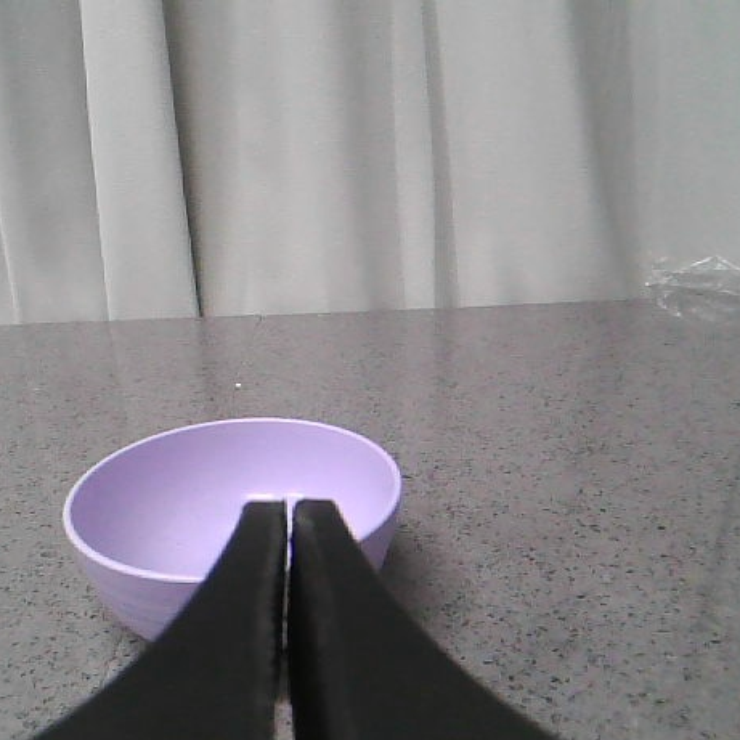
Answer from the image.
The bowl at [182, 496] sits 36.4 centimetres from the camera.
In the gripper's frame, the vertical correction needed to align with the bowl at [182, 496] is 11.8 centimetres down.
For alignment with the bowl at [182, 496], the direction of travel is left.
